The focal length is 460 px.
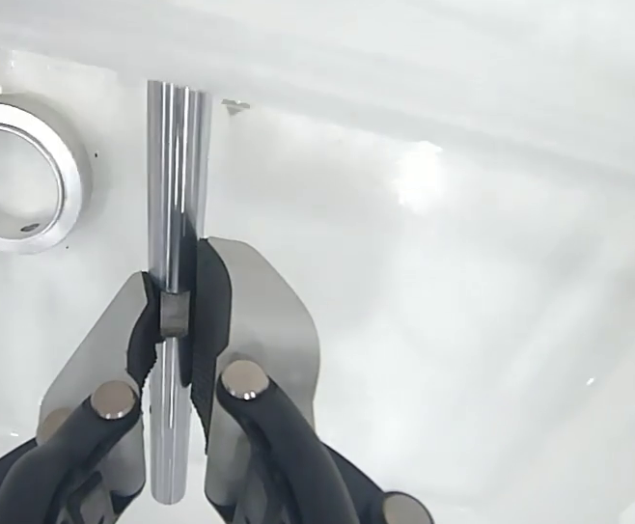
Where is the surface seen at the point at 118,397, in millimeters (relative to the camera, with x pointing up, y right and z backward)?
(-25, -35, -77)

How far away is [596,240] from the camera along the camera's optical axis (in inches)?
7.79

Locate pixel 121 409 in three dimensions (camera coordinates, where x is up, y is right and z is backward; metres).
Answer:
(-0.026, -0.033, -0.075)

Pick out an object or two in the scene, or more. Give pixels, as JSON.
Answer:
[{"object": "clear plastic bin", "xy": [358, 21]}, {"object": "silver metal ring", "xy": [12, 178]}]

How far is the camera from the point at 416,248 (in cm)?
18.7

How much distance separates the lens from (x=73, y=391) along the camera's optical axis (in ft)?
0.263

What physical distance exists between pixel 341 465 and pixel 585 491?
0.232 metres

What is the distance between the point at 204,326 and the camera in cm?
10.3

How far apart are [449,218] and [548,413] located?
0.114 metres

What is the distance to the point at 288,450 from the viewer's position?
76 mm

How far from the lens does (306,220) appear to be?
174 millimetres

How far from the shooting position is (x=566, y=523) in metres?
0.265

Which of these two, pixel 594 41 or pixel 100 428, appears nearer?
pixel 100 428

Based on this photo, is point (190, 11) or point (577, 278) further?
point (577, 278)

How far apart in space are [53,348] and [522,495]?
0.786ft

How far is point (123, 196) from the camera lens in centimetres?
15.6

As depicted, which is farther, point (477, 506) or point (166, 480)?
point (477, 506)

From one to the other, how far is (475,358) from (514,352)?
1.6 cm
